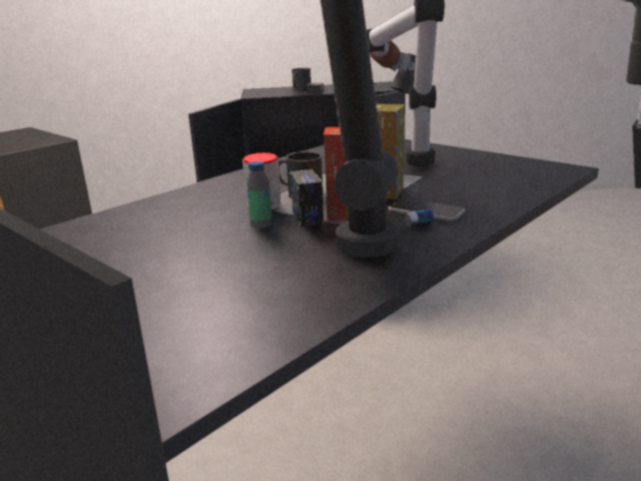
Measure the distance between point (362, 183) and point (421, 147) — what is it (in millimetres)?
606

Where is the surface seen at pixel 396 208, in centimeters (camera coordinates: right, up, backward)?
(15.7, 6.5, -119.6)

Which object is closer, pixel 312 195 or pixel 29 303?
pixel 29 303

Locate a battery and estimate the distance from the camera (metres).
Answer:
[419,217], 1.114 metres

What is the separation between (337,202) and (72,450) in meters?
0.639

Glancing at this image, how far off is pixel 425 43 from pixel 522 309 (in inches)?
59.78

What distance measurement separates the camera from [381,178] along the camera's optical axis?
3.070 feet

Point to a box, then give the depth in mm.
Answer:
(306, 197), 1121 mm

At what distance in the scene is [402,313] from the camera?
2.524m

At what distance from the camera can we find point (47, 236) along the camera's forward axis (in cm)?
61.0

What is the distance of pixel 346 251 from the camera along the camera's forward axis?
1005 millimetres

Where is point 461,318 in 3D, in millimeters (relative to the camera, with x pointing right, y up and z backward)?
(600, -331, -2465)

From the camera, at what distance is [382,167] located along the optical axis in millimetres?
957

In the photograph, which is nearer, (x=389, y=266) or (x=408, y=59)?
(x=389, y=266)

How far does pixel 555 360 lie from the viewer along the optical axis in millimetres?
2161

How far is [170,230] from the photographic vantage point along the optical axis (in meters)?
1.152

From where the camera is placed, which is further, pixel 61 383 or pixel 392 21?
pixel 392 21

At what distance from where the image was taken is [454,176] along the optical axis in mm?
1414

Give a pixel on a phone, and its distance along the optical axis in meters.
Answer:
(436,207), 1.191 meters

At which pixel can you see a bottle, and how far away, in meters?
[258,195], 1.121 meters

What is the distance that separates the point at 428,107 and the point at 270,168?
1.648ft
